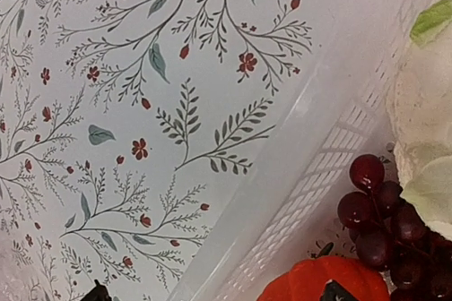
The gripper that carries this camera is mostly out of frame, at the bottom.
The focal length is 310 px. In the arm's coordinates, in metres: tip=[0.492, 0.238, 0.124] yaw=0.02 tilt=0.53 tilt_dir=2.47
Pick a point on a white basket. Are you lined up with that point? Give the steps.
White basket: at (280, 212)
Going straight down, the gripper lands at: (284, 204)
Gap right in the image ≈ -0.002 m
Gap up in the image ≈ -0.007 m
Image right, in the arm's axes = (cos(yaw), sin(yaw)) = (cos(0.02), sin(0.02)) = (1.000, 0.020)
Image up, in the arm's axes = (-sin(yaw), cos(yaw)) = (-0.020, 1.000)
Move = gap right × image right + gap up × image up = -0.002 × (1.000, 0.020) + (-0.007) × (-0.020, 1.000) = (-0.002, -0.007) m
Goal = tip + move = (0.492, 0.238) + (-0.002, -0.007) = (0.490, 0.231) m
Length of the move = √((-0.002)² + (-0.007)²) = 0.007 m
Lined up (within 0.02 m)? 0.007 < 0.02, so yes
